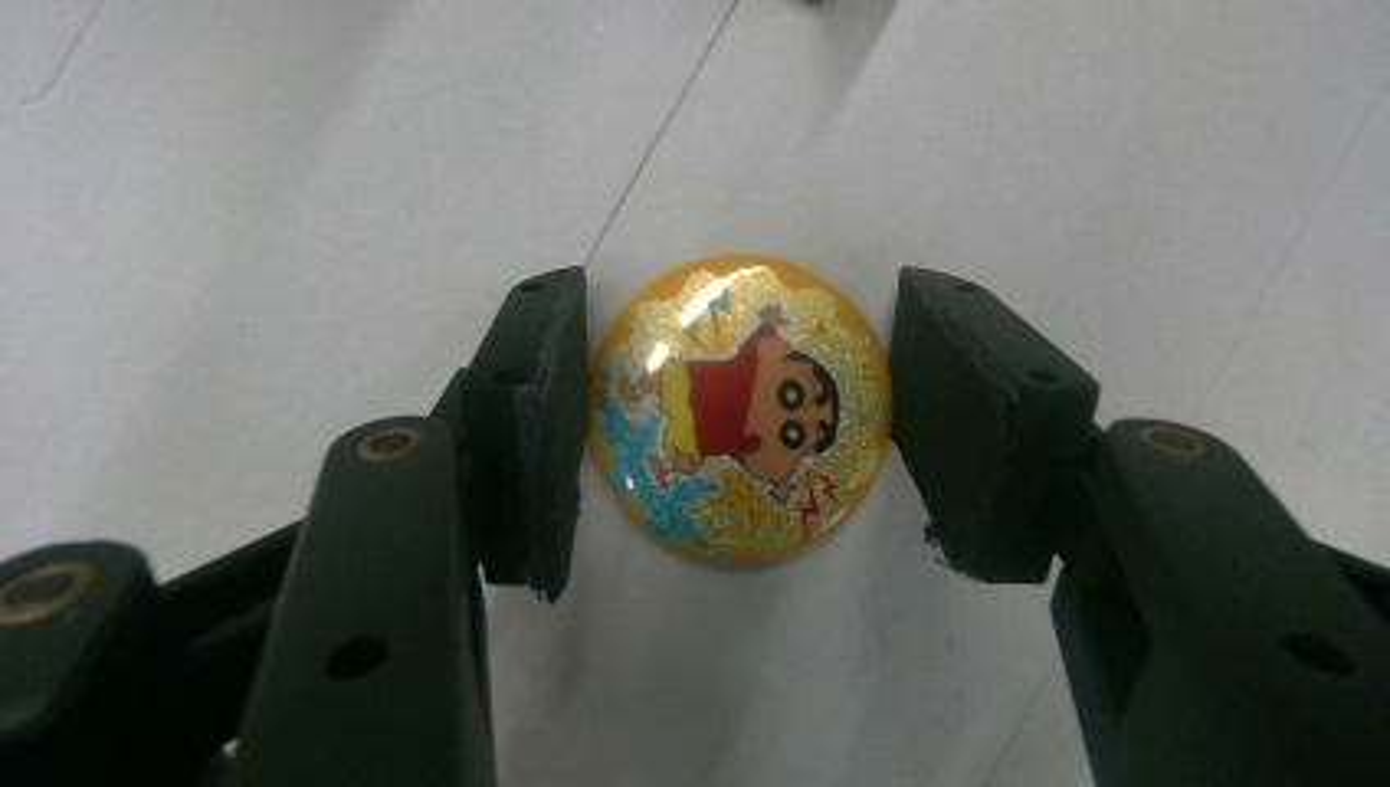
Exceeds 70 mm in width: the round yellow glittery badge? -> no
